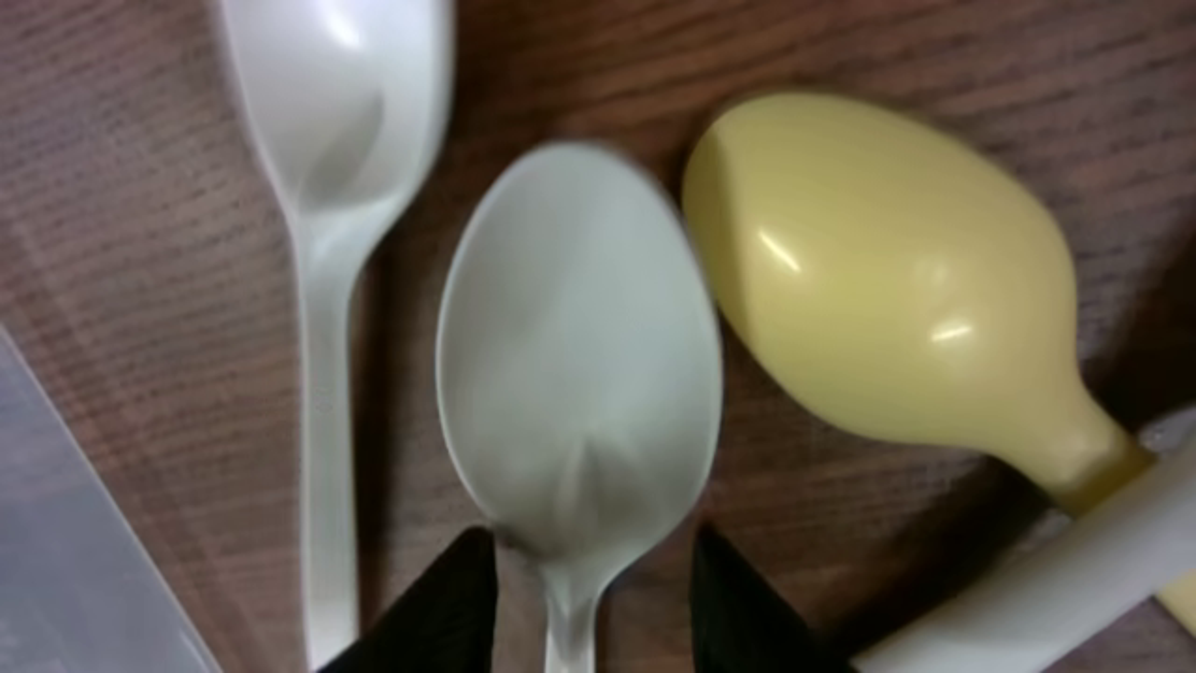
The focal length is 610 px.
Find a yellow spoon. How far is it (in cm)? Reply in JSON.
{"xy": [886, 260], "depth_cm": 6.8}
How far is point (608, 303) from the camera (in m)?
0.077
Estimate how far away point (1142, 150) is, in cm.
7.0
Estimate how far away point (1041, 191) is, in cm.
7.3
